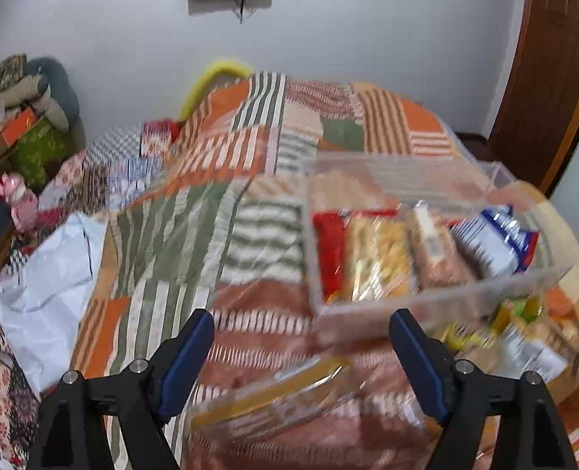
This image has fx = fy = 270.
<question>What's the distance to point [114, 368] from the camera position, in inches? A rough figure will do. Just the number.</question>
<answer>7</answer>
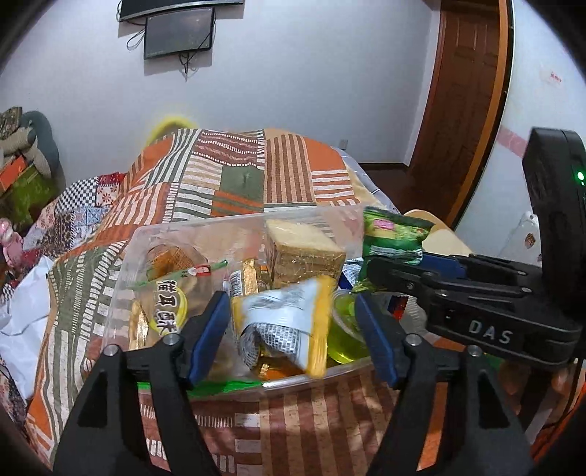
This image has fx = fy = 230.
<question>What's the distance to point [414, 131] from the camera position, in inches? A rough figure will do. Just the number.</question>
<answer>74</answer>
